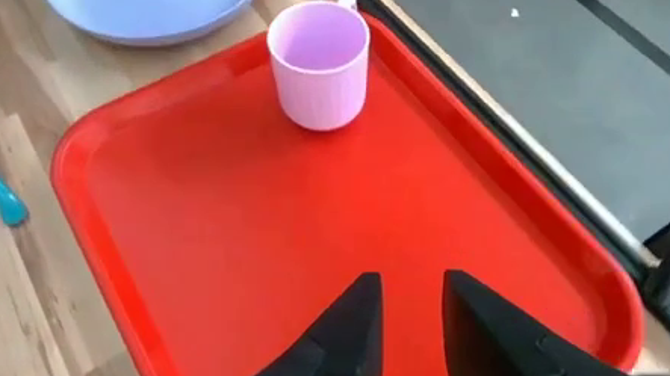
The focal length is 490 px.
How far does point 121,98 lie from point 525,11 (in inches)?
70.72

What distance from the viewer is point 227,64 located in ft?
1.669

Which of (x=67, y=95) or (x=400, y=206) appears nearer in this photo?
(x=400, y=206)

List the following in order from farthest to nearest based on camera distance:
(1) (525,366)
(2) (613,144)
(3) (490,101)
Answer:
1. (2) (613,144)
2. (3) (490,101)
3. (1) (525,366)

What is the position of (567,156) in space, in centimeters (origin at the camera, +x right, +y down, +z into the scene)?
(74.7, -10.2, 152.0)

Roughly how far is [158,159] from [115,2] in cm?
23.0

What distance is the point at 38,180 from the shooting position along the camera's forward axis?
0.463 meters

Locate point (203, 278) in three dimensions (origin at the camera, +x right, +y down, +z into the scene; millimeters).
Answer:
(-109, 76, 409)

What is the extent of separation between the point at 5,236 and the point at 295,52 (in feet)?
0.986

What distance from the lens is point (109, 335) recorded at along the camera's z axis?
38.8 cm

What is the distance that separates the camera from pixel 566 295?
391mm

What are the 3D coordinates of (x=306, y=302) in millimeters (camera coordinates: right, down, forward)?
(-23, 94, 397)

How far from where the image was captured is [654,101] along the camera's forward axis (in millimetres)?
1628

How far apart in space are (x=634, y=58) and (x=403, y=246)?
5.788 feet

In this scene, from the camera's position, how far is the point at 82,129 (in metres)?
0.465

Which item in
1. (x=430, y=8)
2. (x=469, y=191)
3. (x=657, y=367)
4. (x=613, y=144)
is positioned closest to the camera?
(x=657, y=367)

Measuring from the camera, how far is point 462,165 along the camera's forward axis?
459 millimetres

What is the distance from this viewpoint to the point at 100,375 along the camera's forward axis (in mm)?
373

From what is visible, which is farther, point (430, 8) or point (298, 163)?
point (430, 8)

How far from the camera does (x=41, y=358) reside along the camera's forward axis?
381 mm

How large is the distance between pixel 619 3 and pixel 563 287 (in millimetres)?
1949

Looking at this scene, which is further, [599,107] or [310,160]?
[599,107]

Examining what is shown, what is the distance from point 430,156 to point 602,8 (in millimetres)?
1839
